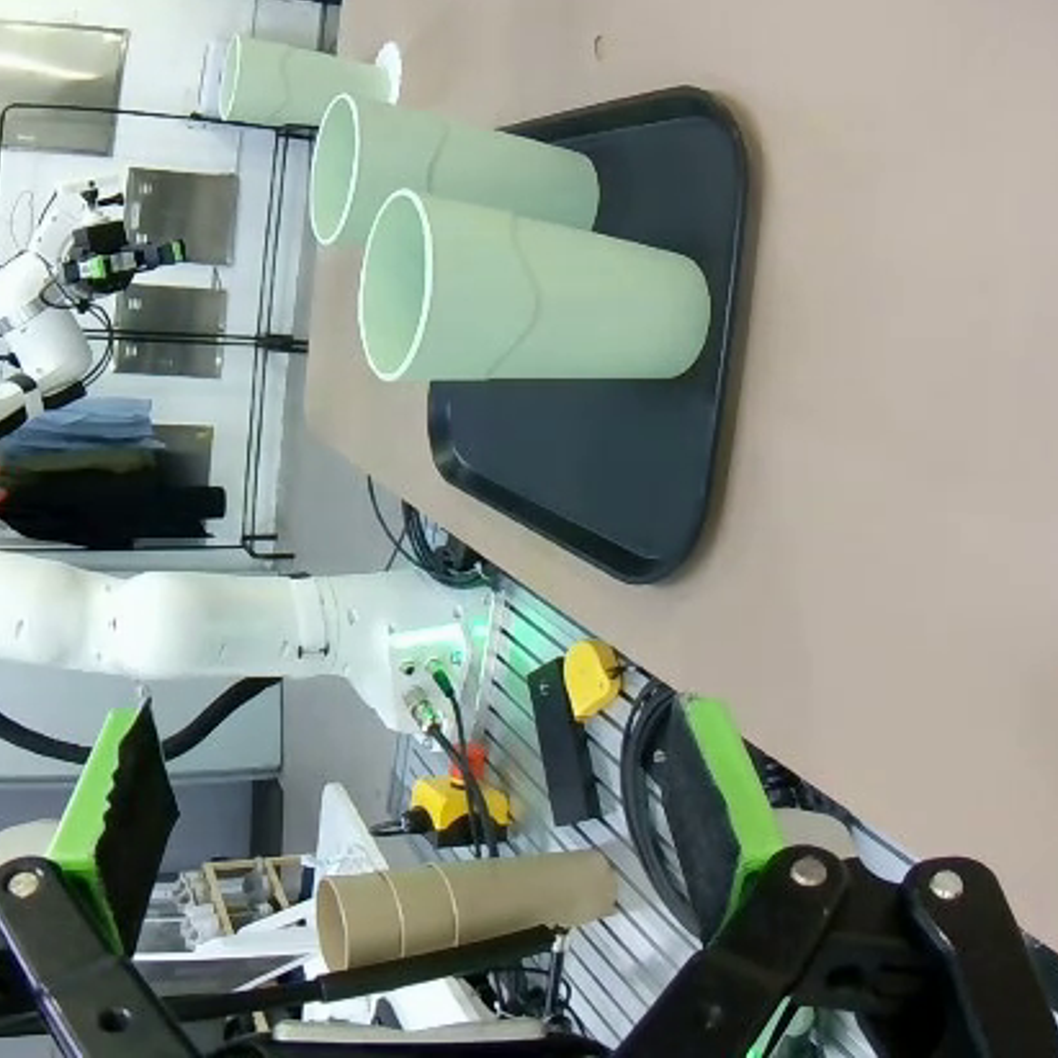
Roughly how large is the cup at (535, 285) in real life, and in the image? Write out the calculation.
True size ≈ 17.2 cm
Edge pixels: (361, 285), (706, 285)
Apparent size = 706 - 361 = 345 px
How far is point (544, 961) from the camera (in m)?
0.80
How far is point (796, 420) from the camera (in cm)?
39.2
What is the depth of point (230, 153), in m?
4.14
